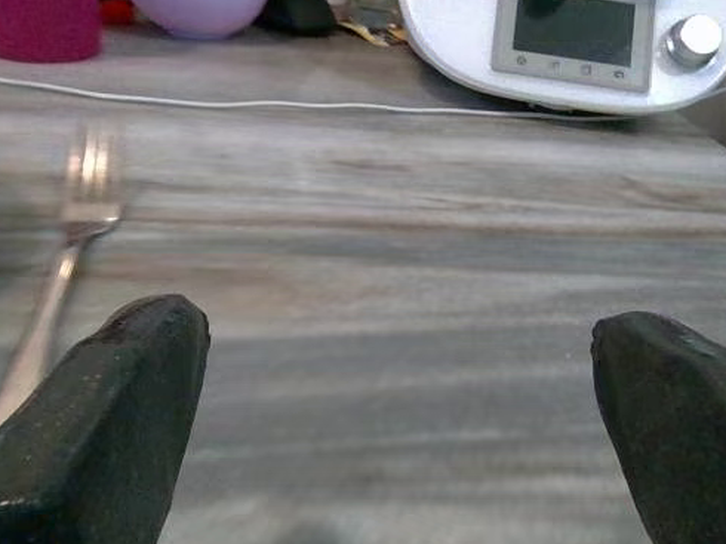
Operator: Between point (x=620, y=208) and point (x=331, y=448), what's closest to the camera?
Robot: Point (x=331, y=448).
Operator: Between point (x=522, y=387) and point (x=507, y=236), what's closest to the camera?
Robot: Point (x=522, y=387).
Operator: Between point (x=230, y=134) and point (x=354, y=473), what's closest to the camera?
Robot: Point (x=354, y=473).
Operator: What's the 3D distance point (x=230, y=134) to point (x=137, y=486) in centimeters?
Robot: 30.7 centimeters.
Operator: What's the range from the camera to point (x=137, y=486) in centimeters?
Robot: 7.1 centimeters.
